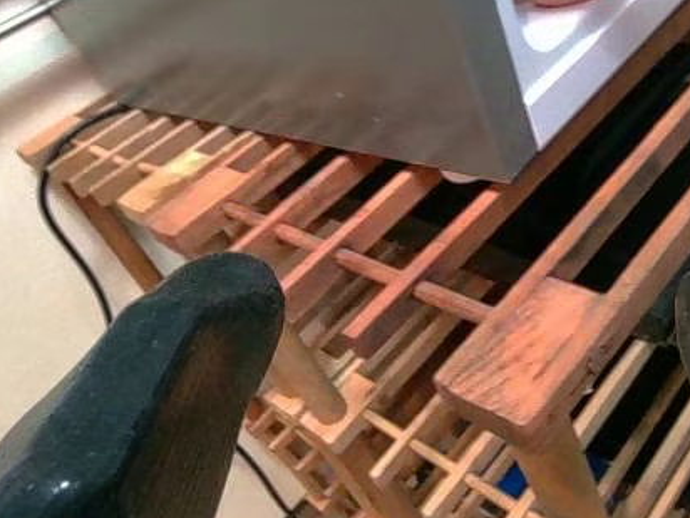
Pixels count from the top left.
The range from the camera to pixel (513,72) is 242 millimetres.
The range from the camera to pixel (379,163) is 327 millimetres.
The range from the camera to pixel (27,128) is 560 millimetres.
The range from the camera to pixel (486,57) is 231 millimetres.
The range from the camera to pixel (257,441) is 776 millimetres.
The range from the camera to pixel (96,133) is 541 millimetres.
